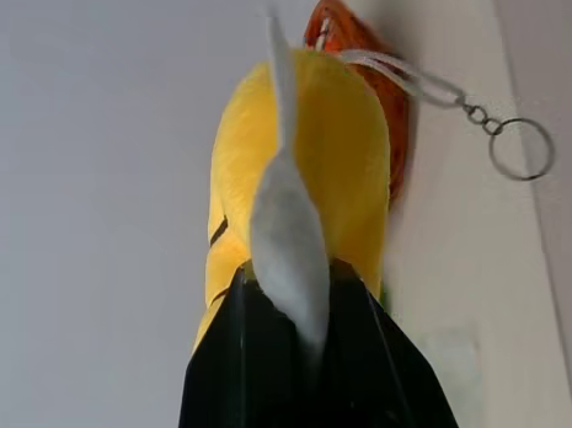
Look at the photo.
Along the viewing direction, how far away is the spot at pixel <377, 192>?
A) 2 in B) 4 in C) 1 in D) 6 in
B
Looking at this photo, what's the depth of the white fabric tag located at <288, 241>?
A) 13 in B) 3 in C) 6 in D) 1 in
B
Tell me the distance from the viewpoint to the spot at pixel <346, 145>.
A) 4 in B) 5 in
A
Which one is more distant from the lens: the spot at pixel <349, 42> or the spot at pixel <516, 203>?
A) the spot at pixel <349, 42> B) the spot at pixel <516, 203>
A
please estimate depth for the spot at pixel <527, 217>
A) 23 in B) 8 in C) 11 in D) 16 in
C
the depth at the spot at pixel <304, 247>? A rough figure will do.
3 in
